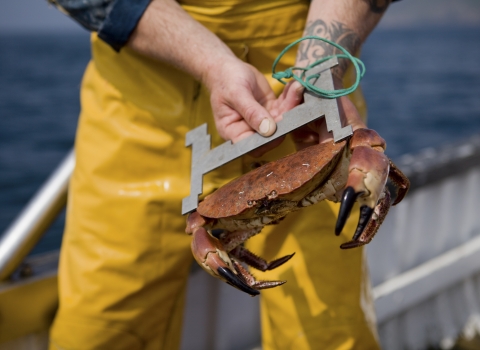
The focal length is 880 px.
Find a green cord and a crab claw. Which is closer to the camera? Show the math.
Green cord: pixel (305, 69), depth ≈ 91.1 cm
Crab claw: pixel (364, 178), depth ≈ 77.4 cm
Compare the depths: 77.4 < 91.1
Closer: crab claw
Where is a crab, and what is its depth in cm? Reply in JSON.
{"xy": [290, 196], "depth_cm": 85.0}
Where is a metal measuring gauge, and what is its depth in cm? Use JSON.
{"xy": [256, 141], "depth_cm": 88.3}
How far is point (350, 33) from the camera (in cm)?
98.0
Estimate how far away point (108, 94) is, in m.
1.04
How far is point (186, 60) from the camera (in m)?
0.96
